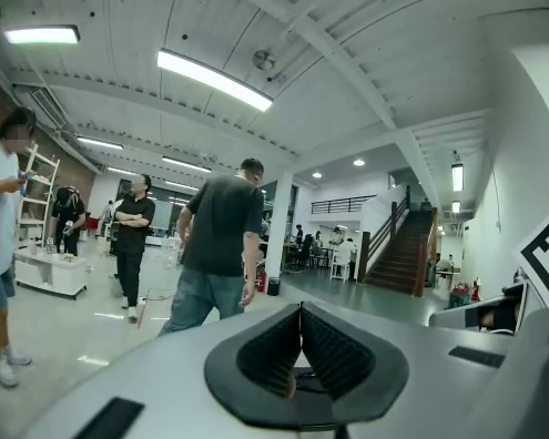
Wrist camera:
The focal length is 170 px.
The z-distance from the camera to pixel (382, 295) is 257.0 centimetres.
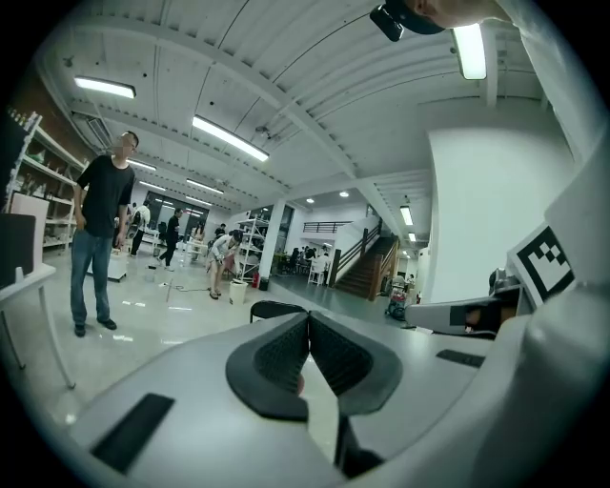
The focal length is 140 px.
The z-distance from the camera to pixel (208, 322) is 152.1 centimetres.
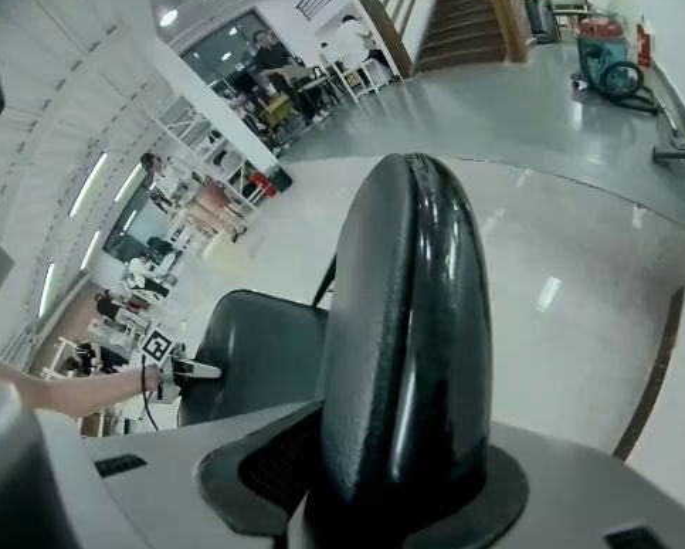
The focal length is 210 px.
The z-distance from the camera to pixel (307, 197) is 213.4 centimetres.
